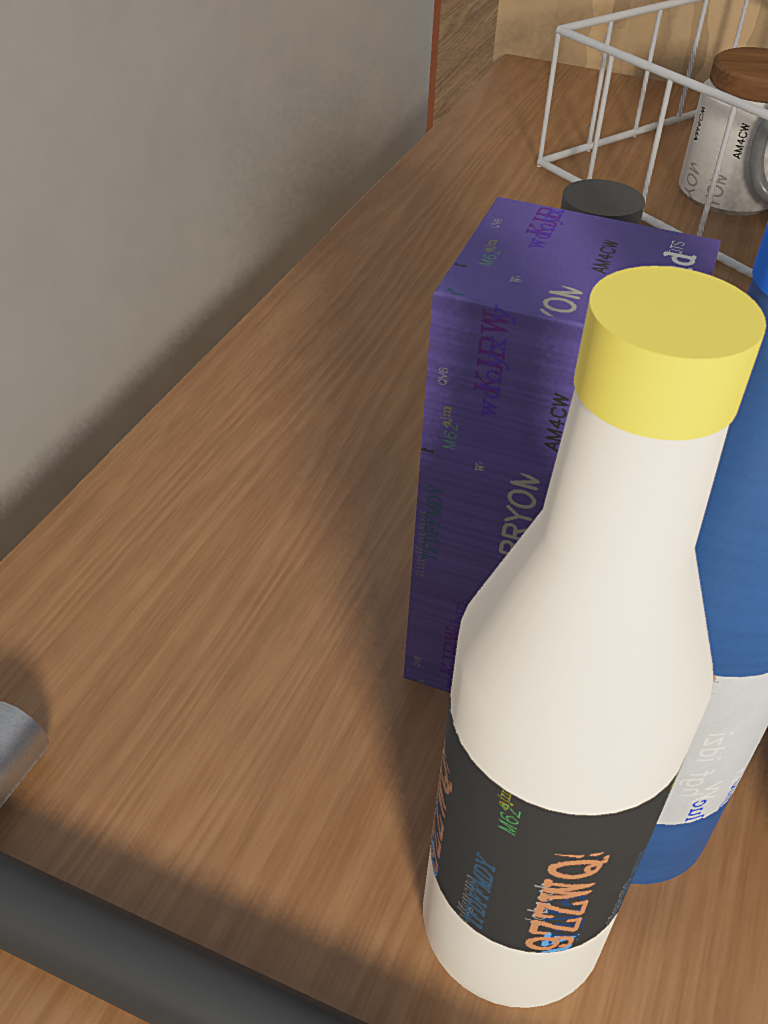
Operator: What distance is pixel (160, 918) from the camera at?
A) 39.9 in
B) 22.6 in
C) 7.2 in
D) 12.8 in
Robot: D
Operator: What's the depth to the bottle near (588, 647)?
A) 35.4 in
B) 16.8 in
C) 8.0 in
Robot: C
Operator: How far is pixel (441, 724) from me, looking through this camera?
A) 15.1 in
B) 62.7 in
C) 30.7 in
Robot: A
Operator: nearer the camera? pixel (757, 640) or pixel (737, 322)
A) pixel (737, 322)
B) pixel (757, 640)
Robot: A
